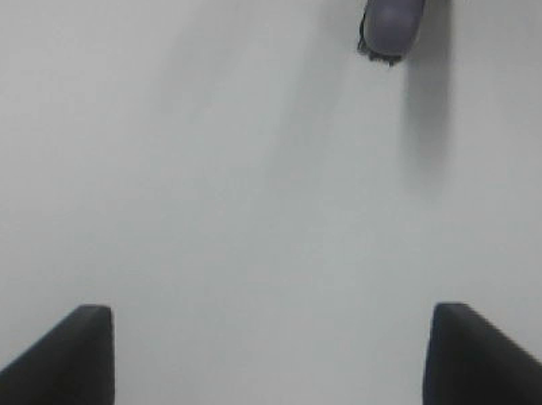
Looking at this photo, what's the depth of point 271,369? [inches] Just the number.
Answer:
14.2
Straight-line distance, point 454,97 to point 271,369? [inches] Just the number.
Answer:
9.5
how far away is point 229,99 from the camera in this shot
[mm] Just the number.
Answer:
474
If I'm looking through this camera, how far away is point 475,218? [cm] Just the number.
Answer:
42.0
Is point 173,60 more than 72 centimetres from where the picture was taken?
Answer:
nope
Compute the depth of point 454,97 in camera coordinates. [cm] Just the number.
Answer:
48.1
